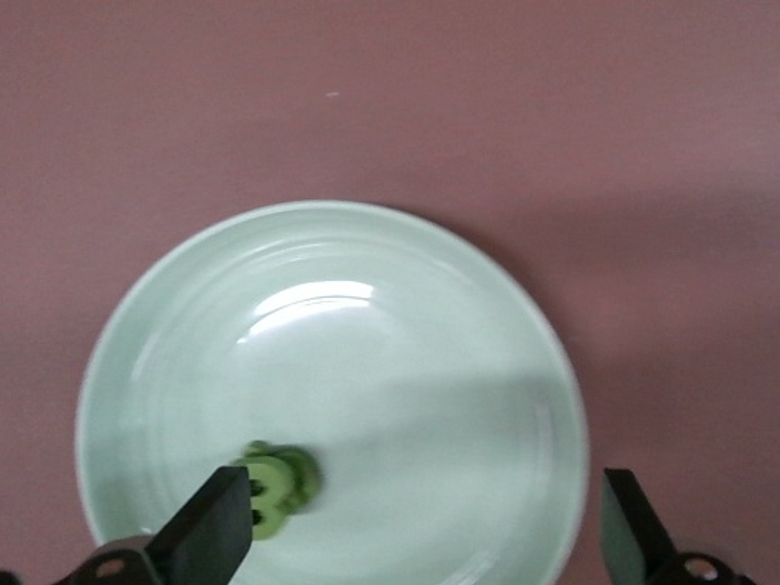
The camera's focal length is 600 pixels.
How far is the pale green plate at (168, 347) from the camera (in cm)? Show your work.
Real size: about 19.7 cm
Edges: (77, 419), (584, 419)
Apparent size = 584 - 77 = 507 px
Distance from the camera = focal length * real size / apparent size = 600 * 19.7 / 507 = 23.3 cm
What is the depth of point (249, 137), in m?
0.25
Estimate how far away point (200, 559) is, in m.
0.12
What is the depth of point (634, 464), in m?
0.25
